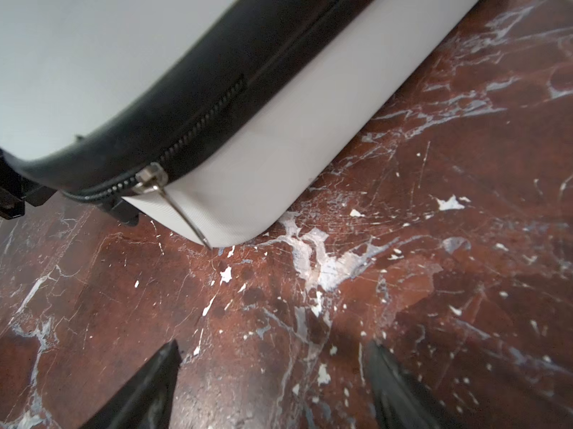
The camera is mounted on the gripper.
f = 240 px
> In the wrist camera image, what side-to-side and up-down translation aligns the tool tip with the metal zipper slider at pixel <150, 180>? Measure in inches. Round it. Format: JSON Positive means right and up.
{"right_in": -2, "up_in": 2}
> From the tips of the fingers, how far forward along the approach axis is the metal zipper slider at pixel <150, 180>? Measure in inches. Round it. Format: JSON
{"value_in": 1}
